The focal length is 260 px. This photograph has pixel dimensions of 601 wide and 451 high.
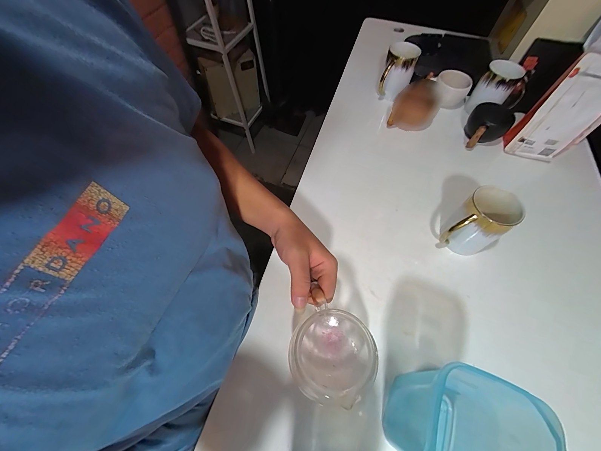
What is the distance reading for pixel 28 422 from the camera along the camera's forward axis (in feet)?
0.493

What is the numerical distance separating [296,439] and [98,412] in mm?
230

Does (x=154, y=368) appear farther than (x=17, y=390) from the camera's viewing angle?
Yes

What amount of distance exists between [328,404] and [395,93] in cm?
67.6

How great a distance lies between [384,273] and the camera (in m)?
0.432

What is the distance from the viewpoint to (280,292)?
40.4 cm

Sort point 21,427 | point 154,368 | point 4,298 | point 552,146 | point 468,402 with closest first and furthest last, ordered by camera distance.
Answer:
point 4,298 < point 21,427 < point 154,368 < point 468,402 < point 552,146

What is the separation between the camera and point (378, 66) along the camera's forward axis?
0.754 m

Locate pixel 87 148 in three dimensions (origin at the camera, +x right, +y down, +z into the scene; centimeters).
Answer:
(-11.9, -4.3, 14.5)

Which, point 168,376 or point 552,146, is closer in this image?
point 168,376

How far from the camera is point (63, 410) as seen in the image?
0.541 feet

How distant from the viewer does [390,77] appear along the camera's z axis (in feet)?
2.039

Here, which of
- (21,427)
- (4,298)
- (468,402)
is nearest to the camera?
(4,298)

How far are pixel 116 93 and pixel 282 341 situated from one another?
1.114ft

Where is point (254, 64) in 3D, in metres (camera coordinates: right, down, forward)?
(-0.270, -0.946, 1.520)

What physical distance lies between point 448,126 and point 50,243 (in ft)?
2.364

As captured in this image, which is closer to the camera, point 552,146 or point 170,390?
point 170,390

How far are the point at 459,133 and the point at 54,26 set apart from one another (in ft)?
2.261

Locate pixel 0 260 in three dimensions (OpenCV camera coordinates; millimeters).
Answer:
(-143, 16, 123)

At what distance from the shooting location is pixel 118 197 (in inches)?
6.45

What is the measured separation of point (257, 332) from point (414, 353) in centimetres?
22.6

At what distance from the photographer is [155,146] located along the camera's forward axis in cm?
18.4

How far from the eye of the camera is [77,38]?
0.151m
